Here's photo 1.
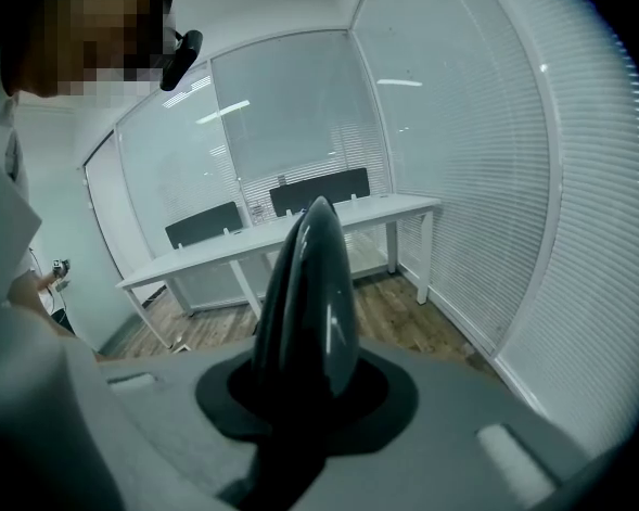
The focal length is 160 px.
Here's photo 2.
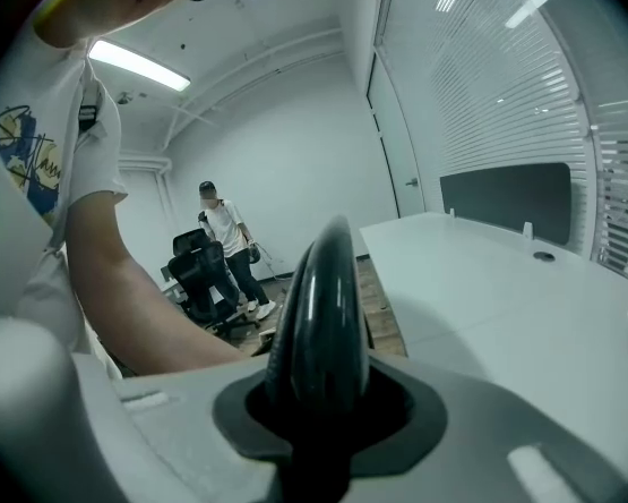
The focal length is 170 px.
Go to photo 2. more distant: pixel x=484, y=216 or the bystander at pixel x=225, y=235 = The bystander at pixel x=225, y=235.
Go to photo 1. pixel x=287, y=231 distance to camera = 84 cm.
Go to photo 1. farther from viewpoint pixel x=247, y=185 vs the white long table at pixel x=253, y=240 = Pixel x=247, y=185.
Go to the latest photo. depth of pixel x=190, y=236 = 132 cm.
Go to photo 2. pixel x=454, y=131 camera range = 61 cm.
